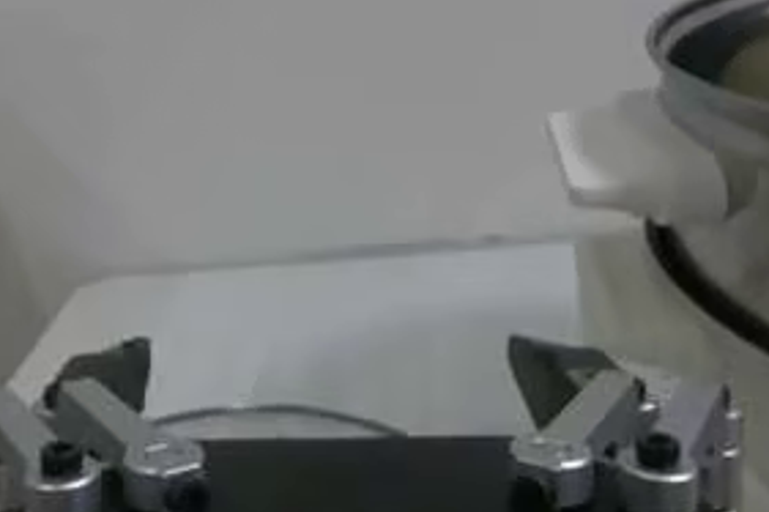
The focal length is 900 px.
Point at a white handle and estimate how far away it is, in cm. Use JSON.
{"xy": [639, 171], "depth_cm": 27.7}
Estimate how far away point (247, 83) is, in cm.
67.9
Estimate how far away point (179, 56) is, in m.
0.681
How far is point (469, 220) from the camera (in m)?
0.683
